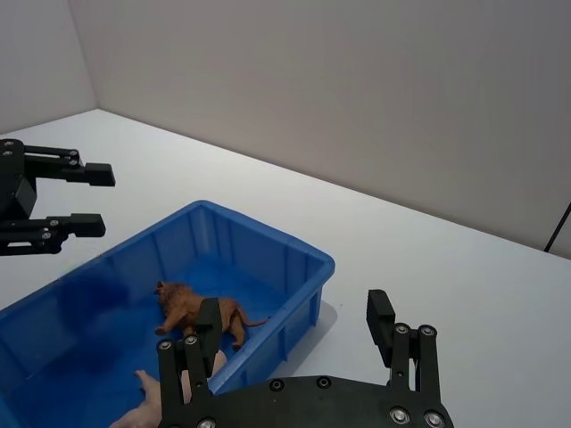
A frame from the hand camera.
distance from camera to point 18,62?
722 mm
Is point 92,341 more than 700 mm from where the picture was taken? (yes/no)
No
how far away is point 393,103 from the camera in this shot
471 mm
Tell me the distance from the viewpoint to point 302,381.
117 mm
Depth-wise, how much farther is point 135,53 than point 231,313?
386 mm
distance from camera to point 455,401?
279 mm
